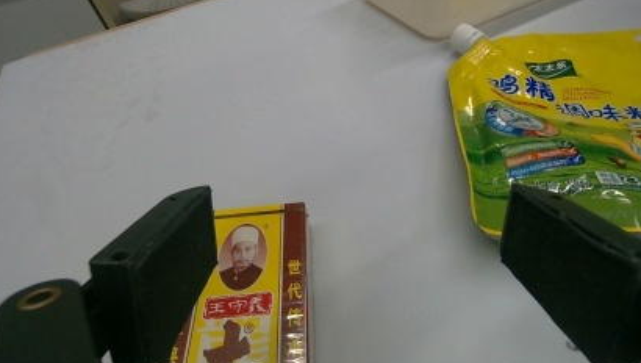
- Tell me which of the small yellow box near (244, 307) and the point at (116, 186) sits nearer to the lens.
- The small yellow box near (244, 307) is nearer.
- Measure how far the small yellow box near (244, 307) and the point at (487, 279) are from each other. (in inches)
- roughly 4.4 in
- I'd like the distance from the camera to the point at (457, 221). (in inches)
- That's 7.2 in.
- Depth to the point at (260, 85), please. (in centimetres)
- Roughly 28.1 cm.
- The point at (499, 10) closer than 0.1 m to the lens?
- No.
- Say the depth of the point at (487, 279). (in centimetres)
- The depth is 16.0 cm.
